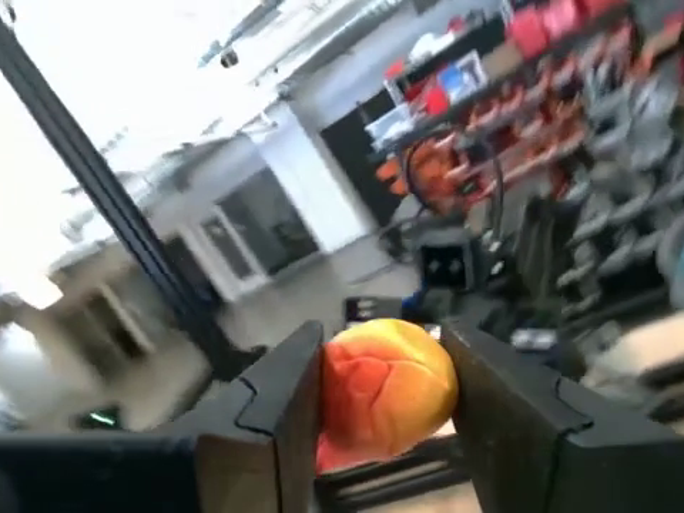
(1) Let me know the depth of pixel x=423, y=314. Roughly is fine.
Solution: It's about 0.39 m away.
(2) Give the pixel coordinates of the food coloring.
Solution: No food coloring in view, so I can't say.
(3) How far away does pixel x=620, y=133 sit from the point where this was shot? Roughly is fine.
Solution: Around 1.76 m.
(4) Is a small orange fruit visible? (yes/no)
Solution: Yes.
